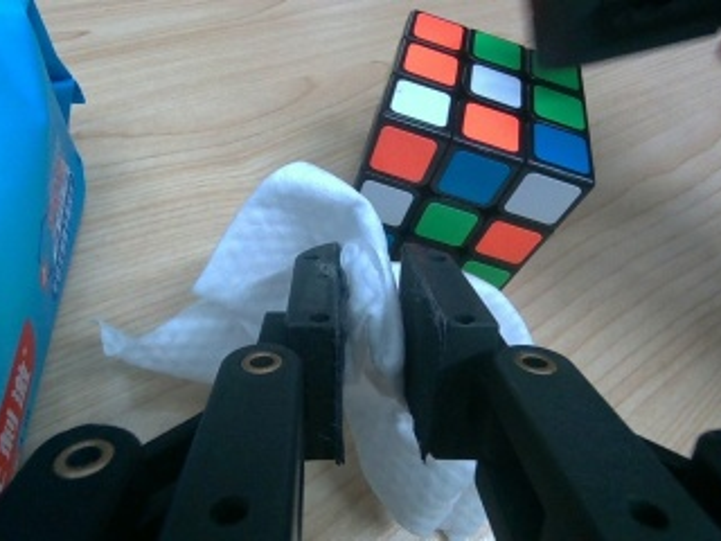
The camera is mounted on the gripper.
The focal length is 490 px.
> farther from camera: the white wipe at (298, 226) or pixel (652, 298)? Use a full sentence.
Seen from the camera, of the white wipe at (298, 226) and pixel (652, 298) the further one is pixel (652, 298).
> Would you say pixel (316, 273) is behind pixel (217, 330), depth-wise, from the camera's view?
No
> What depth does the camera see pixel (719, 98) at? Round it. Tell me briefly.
The camera is separated from pixel (719, 98) by 12 in.
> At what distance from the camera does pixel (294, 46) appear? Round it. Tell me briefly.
Pixel (294, 46) sits 9 in from the camera.
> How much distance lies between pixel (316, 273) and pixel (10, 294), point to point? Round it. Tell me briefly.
The Euclidean distance from pixel (316, 273) to pixel (10, 294) measures 2 in.
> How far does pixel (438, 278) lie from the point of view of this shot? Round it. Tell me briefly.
The distance between the lens and pixel (438, 278) is 3 in.
